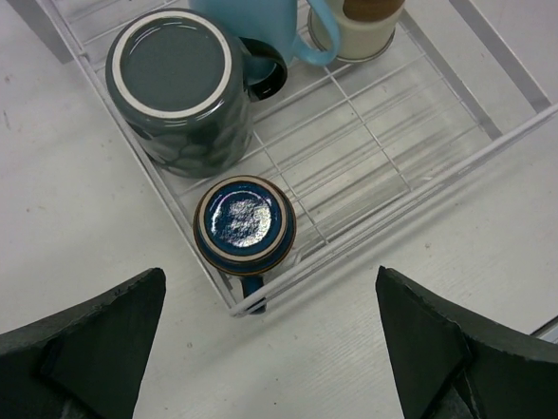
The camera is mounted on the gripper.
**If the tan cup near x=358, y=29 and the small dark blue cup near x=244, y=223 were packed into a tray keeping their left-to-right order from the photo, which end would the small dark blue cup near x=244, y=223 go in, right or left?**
left

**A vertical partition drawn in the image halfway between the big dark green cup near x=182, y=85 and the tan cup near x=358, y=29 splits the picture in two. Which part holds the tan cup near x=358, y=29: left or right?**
right

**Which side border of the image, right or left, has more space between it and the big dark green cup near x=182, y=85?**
right

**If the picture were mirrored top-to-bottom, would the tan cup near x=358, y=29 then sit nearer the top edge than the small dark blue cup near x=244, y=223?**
no

